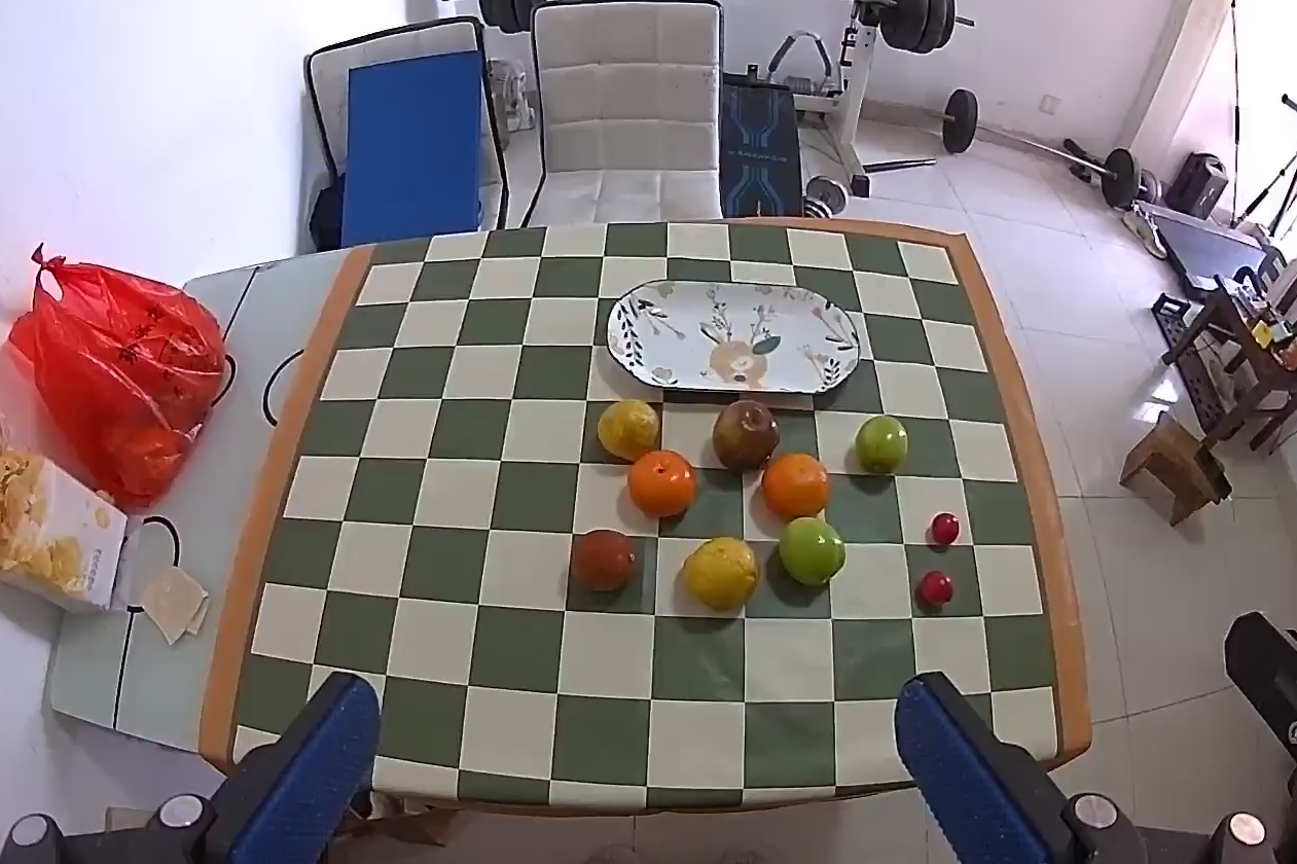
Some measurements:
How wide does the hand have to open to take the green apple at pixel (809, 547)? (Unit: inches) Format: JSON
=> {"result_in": 2.3}
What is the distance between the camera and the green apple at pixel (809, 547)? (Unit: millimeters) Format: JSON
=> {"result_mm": 531}
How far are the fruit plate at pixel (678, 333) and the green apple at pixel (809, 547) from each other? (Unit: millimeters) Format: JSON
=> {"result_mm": 296}
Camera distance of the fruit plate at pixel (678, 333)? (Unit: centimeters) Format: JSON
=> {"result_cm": 69.2}
